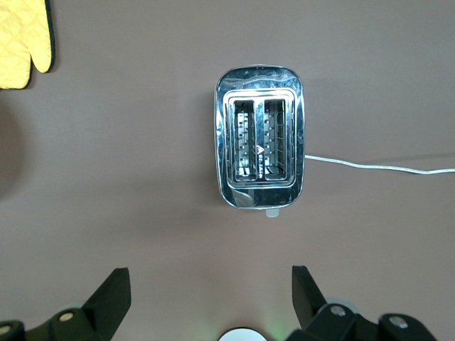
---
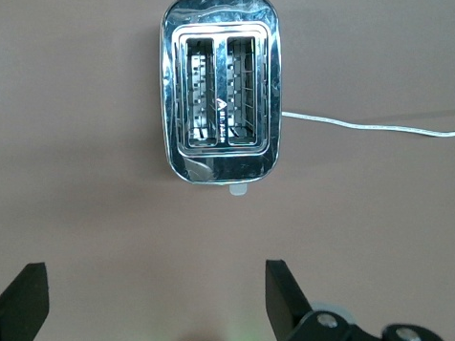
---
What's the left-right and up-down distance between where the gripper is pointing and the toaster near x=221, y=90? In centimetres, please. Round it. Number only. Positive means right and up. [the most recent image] [+7, +8]
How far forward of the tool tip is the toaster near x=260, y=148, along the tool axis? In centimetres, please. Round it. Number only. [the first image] 33
